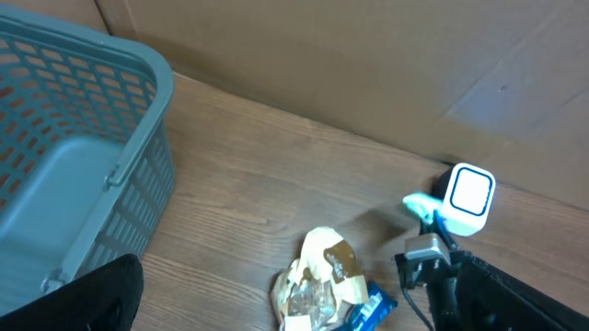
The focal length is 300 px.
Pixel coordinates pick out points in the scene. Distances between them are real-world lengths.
<question>I'm wondering how far the point at x=316, y=241 is from the point at x=80, y=20. A rough figure will do.</question>
<answer>26 in.</answer>
<question>What depth would a depth sensor at the camera report for the point at x=334, y=123? A rough figure will do.</question>
<answer>28 in.</answer>
<question>How far would I have to move to get from the point at x=488, y=216 to the point at x=553, y=178 in a straight line? A rough figure will do.</question>
<answer>6 in.</answer>
<question>For the point at x=316, y=241 and the point at x=488, y=216, whose distance to the camera is larger?</question>
<answer>The point at x=488, y=216.</answer>
<question>How far does the camera sit from the point at x=80, y=20? A rough figure will do.</question>
<answer>25 in.</answer>
<question>Along the viewing direction, how far away is the point at x=326, y=176? A rough figure will do.</question>
<answer>25 in.</answer>
